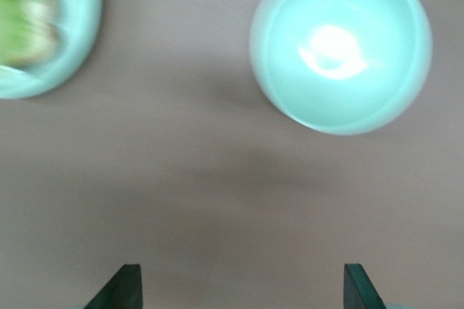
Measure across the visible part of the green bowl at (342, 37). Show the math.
Actual span ≈ 17.4 cm
Edges: (259, 4), (421, 85)
Span in pixels = √((421 - 259)² + (85 - 4)²) = 181 px
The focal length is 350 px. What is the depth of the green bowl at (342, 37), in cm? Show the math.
Depth = focal length × actual span / span in pixels = 350 × 17.4 / 181 = 33.6 cm
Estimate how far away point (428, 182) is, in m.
0.36
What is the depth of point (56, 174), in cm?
36.5
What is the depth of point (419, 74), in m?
0.33
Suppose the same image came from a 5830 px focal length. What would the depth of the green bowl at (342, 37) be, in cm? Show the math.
Depth = focal length × actual span / span in pixels = 5830 × 17.4 / 181 = 560.5 cm
